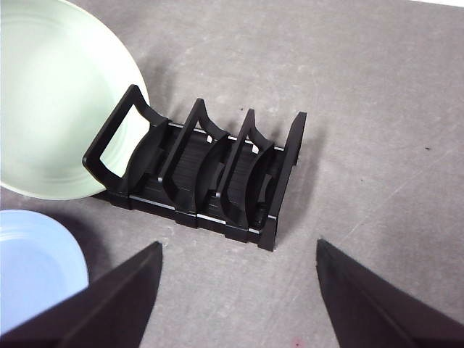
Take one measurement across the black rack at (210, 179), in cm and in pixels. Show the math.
Real size ≈ 18.7 cm
Opposite edges: (100, 130), (287, 181)
Apparent size = sqrt((287 - 100)^2 + (181 - 130)^2) = 194 px
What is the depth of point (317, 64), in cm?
45.9
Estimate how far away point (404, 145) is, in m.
0.382
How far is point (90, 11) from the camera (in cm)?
54.9
